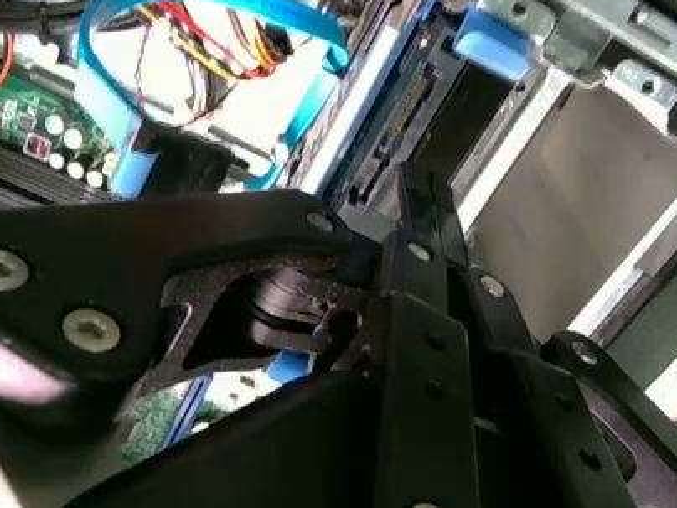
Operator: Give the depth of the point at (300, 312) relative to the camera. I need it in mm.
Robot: ~113 millimeters.
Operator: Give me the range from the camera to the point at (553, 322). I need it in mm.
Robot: ~225 millimeters.
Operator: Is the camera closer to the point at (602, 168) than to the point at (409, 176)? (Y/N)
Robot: N.
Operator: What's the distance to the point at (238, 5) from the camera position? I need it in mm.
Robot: ~187 millimeters.
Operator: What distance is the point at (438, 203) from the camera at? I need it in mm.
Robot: ~149 millimeters.
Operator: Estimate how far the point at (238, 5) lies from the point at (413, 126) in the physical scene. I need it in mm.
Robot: ~64 millimeters.
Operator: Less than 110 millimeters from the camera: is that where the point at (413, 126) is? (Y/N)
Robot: N.
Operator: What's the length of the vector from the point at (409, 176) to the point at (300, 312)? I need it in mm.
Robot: ~56 millimeters.
